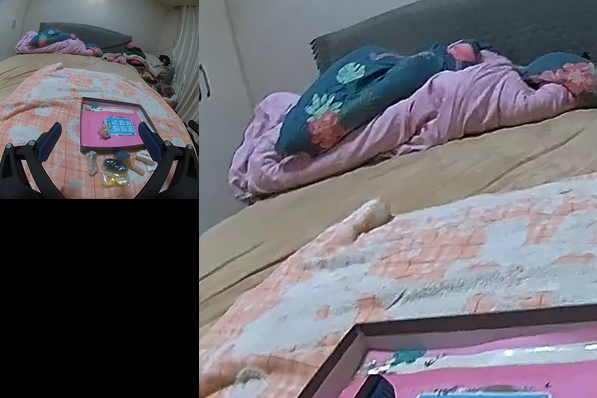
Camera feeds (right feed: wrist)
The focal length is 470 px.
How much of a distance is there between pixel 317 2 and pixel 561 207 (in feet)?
7.854

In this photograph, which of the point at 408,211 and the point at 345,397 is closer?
the point at 345,397

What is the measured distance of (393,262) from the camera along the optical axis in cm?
72.5

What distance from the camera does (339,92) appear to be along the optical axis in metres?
1.690

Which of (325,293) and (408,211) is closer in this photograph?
(325,293)

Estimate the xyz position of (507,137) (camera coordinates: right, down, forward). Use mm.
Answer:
(326, -191, 1406)

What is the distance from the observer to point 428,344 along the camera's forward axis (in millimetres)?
467

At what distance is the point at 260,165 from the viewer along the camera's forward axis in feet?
5.910

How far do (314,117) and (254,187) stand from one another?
398 mm

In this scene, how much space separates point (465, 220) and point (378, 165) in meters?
0.919

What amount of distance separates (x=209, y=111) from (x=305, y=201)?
169.8cm

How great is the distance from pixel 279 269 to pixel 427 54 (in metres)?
1.224

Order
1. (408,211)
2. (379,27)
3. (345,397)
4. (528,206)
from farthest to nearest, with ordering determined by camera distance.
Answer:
(379,27) > (408,211) > (528,206) > (345,397)

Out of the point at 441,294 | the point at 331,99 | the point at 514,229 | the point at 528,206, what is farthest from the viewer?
the point at 331,99

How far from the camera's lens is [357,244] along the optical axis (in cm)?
88.0

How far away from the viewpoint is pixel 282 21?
2787 mm

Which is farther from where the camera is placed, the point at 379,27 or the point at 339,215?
the point at 379,27

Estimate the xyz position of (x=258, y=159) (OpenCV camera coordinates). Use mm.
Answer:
(-558, -163, 1809)

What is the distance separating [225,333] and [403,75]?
1.238 metres

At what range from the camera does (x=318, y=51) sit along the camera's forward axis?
258.6 centimetres

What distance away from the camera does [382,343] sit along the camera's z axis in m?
0.493

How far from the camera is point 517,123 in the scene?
5.039ft

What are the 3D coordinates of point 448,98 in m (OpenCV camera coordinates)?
(0.159, -0.343, 1.582)
